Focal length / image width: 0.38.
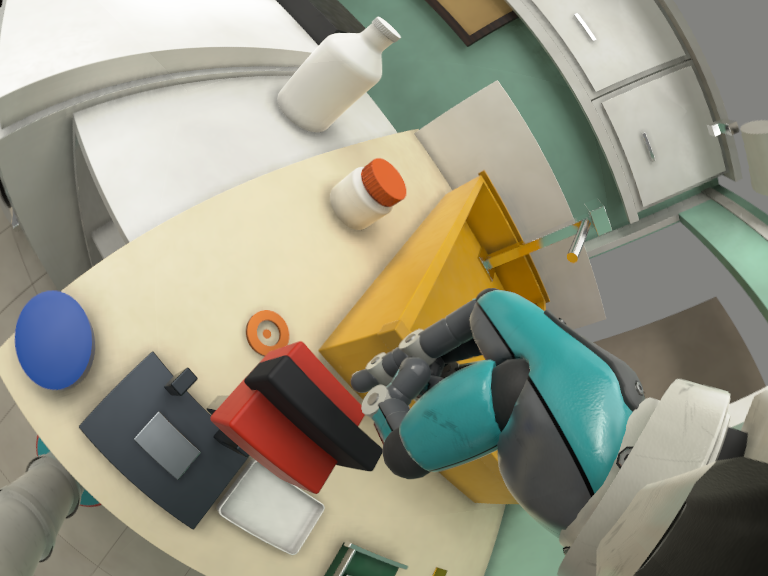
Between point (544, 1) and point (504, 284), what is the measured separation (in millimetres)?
1626

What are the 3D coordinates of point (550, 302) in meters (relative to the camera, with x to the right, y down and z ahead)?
(0.828, 0.072, 1.287)

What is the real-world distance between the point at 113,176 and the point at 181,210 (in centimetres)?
14.4

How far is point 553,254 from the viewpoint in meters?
1.158

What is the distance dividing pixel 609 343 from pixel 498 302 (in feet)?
10.045

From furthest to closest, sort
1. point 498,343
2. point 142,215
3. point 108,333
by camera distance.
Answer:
point 142,215 → point 108,333 → point 498,343

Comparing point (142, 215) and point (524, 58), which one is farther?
point (524, 58)

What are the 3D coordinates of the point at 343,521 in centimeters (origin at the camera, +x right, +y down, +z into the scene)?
(-6.7, 38.8, 37.3)

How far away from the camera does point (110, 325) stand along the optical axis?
9.50 inches

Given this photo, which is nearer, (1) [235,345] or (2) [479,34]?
(1) [235,345]

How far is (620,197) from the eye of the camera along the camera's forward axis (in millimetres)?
1352

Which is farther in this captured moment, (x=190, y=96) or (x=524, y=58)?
(x=524, y=58)

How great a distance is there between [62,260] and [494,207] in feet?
5.057

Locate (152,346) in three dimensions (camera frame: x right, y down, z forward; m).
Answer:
(-0.289, 0.073, 0.278)

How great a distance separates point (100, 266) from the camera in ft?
0.805

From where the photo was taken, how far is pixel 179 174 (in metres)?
0.398

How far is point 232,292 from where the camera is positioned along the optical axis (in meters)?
0.388

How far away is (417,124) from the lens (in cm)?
180.6

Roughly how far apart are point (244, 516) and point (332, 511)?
0.151 m

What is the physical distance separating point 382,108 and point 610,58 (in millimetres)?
1566

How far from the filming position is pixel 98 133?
0.277 m

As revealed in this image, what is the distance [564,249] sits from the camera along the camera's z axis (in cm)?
112.1

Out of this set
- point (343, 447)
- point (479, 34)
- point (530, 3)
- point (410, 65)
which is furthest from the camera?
point (410, 65)
